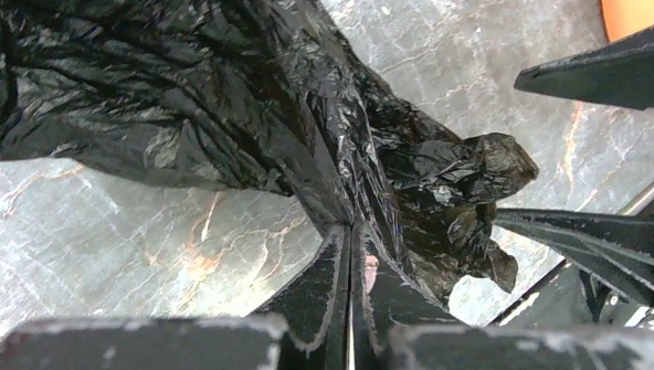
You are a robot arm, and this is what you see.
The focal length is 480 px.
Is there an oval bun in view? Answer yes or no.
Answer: No
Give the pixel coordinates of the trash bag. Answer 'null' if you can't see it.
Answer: [159, 50]
